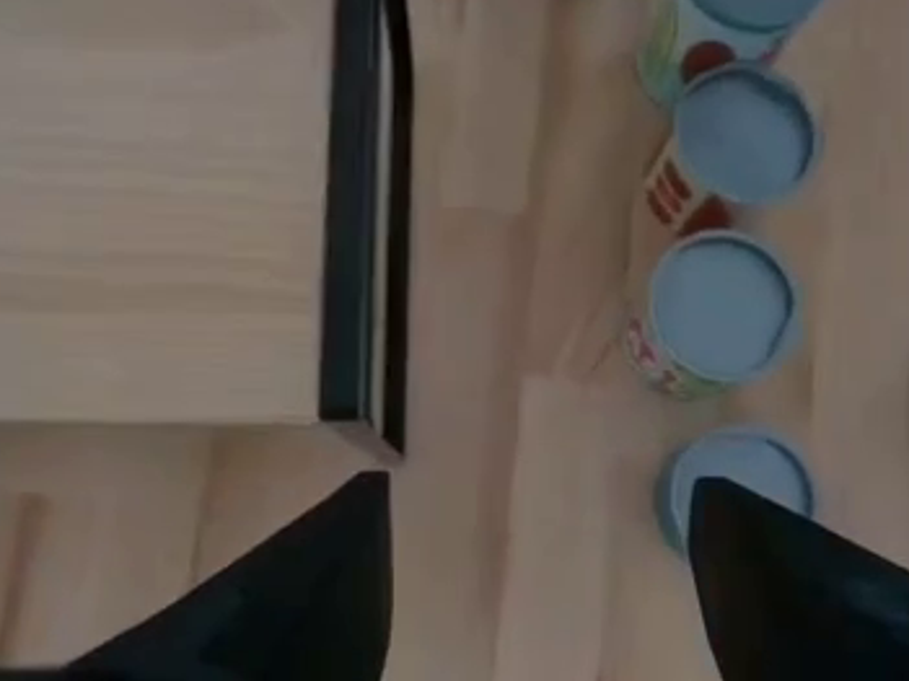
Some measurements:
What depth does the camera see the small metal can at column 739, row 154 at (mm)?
Roughly 364mm from the viewpoint.
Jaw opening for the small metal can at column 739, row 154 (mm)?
Looks like 80mm.
